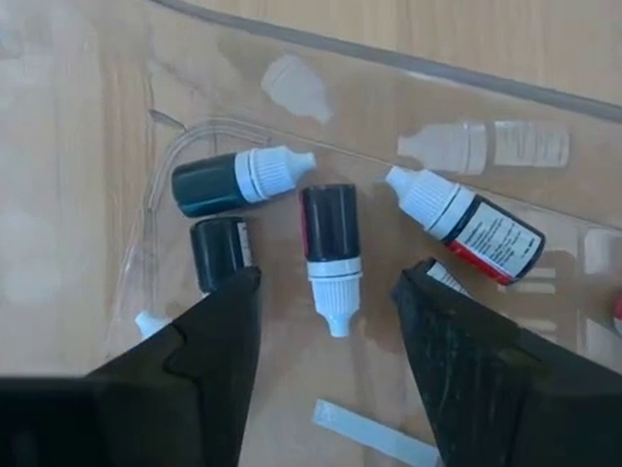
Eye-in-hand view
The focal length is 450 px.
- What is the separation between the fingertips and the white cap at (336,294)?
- About 2.8 centimetres.
